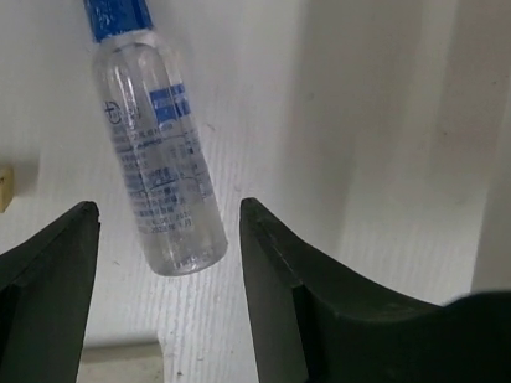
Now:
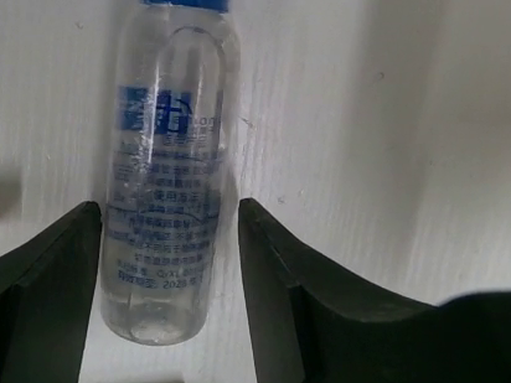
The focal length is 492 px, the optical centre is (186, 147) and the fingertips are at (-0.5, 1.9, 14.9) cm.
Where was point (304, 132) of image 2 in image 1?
[254, 136]
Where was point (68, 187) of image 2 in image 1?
[74, 171]
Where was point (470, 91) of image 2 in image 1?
[381, 112]
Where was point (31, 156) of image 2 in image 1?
[47, 145]
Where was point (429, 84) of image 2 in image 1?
[349, 105]
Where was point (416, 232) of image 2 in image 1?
[345, 223]
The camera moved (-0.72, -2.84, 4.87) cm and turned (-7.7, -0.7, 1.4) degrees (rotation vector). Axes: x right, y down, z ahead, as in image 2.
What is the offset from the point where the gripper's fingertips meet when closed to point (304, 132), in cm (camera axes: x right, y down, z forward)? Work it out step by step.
In image 1: (254, 136)
Lens distortion: small
With the camera's turn undone = (254, 136) rotated by (7.7, 0.7, -1.4) degrees = (260, 67)
Parallax in y = 67 - 132 = -65 px
Pixels from centre = 67 - 147 = -80 px
Depth = (focal length × move down - pixels from centre × move ahead) / parallax = (492 × (-2.84) - (-80) × 4.87) / (-65) = (-1397.28 - (-389.6)) / (-65) = -1007.68 / (-65) = 15.5 cm
Right of the camera = (x - centre x) × depth / focal length = (304 - 186) × 15.5 / 492 = 3.7 cm
Down from the camera = (y - centre y) × depth / focal length = (132 - 147) × 15.5 / 492 = -0.5 cm
From the fingertips = (right, down, depth) - fingertips = (3.7, -0.5, 15.5) - (-0.5, 1.9, 14.9) = (4.2, -2.4, 0.6) cm
Between the fingers? no
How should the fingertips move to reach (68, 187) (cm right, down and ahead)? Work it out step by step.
In image 1: (74, 171)
Lens distortion: small
With the camera's turn undone = (74, 171) rotated by (7.7, 0.7, -1.4) degrees = (80, 107)
Parallax in y = 107 - 187 = -80 px
Pixels from centre = 107 - 147 = -40 px
Depth = (focal length × move down - pixels from centre × move ahead) / parallax = (492 × (-2.84) - (-40) × 4.87) / (-80) = (-1397.28 - (-194.8)) / (-80) = -1202.48 / (-80) = 15.0 cm
Right of the camera = (x - centre x) × depth / focal length = (68 - 186) × 15.0 / 492 = -3.6 cm
Down from the camera = (y - centre y) × depth / focal length = (187 - 147) × 15.0 / 492 = 1.2 cm
From the fingertips = (right, down, depth) - fingertips = (-3.6, 1.2, 15.0) - (-0.5, 1.9, 14.9) = (-3.1, -0.7, 0.1) cm
Between the fingers? maybe
